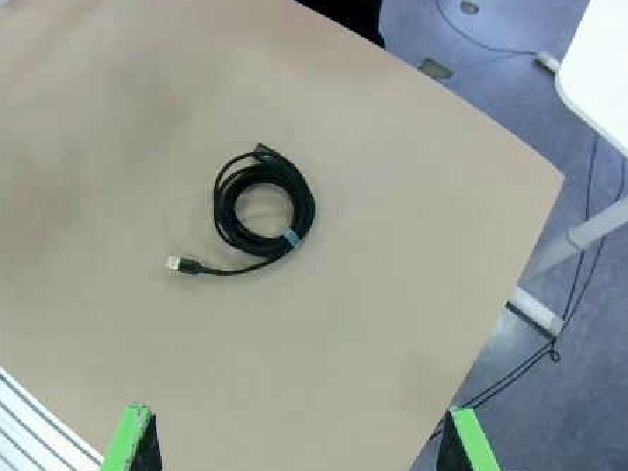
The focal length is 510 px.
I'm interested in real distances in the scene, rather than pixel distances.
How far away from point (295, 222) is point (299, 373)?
6.25 inches

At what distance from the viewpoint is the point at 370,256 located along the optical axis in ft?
1.829

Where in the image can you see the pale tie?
(291, 239)

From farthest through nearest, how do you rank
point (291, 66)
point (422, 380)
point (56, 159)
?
point (291, 66) → point (56, 159) → point (422, 380)

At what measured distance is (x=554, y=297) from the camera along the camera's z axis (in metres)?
1.536

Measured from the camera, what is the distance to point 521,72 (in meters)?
1.815

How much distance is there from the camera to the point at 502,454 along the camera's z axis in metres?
1.357

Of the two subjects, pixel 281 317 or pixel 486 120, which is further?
pixel 486 120

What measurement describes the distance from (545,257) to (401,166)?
81.1cm

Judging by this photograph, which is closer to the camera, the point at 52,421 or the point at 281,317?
the point at 281,317

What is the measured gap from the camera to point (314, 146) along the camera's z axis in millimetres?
594

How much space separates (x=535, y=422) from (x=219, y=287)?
127.9 centimetres

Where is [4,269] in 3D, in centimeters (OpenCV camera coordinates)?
(-35.0, 3.1, 50.6)

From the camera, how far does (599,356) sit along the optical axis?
1.486 metres

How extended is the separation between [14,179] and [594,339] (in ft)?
5.468

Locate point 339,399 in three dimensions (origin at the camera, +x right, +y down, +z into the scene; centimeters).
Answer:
(2.7, 16.7, 50.3)

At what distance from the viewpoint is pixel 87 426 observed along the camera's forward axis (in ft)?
1.519

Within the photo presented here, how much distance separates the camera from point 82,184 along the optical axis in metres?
0.549
